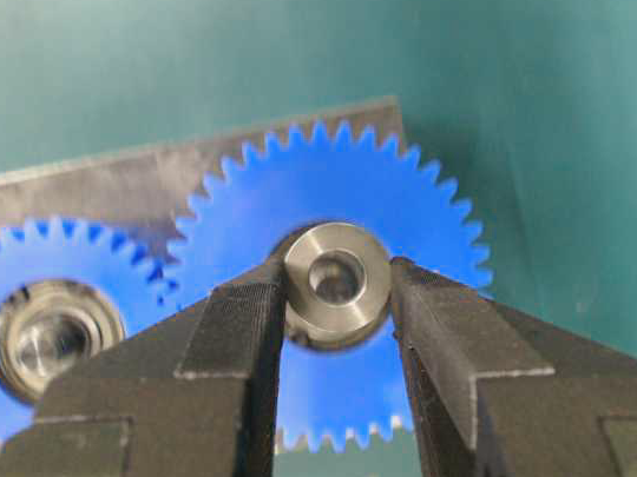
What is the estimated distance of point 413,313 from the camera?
0.132 m

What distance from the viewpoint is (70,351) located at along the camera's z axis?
0.598ft

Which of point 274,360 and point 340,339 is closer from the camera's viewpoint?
point 274,360

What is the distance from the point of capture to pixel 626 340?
0.264 m

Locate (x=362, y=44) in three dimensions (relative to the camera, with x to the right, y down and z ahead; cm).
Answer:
(1.5, -6.4, 25.6)

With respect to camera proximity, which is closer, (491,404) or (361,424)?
(491,404)

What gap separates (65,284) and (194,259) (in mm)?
33

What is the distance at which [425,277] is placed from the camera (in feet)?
0.446

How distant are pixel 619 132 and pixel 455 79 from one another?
5.9 centimetres

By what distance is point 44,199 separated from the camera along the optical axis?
0.225m

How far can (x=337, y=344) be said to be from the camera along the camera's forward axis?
194 millimetres

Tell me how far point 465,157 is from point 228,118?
0.263 ft

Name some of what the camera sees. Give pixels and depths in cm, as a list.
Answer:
- washer [334, 285]: 15.5 cm
- larger gear [332, 211]: 19.3 cm

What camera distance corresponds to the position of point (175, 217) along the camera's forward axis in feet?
0.749

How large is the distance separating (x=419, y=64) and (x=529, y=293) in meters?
0.086

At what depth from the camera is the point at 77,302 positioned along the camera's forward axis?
0.189 metres

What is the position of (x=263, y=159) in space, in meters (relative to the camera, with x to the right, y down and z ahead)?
(-0.014, -0.020, 0.191)

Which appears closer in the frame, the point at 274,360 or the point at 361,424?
the point at 274,360
